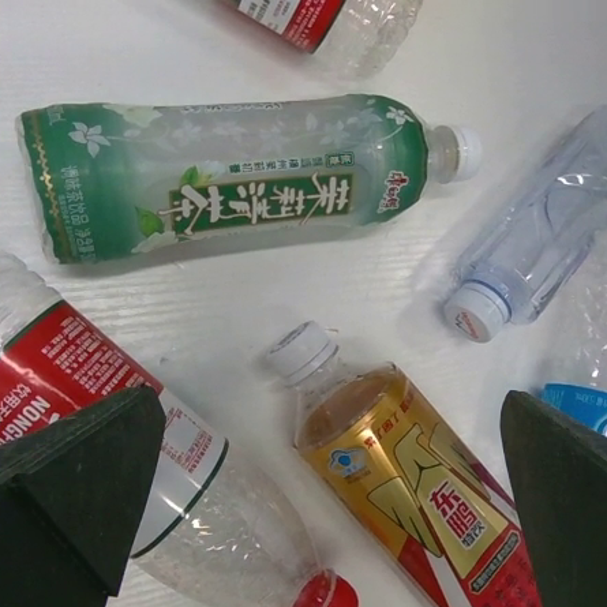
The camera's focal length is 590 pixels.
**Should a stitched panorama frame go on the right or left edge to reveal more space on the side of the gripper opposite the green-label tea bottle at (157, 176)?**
right

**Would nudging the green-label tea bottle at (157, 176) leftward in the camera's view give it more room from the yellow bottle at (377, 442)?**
yes

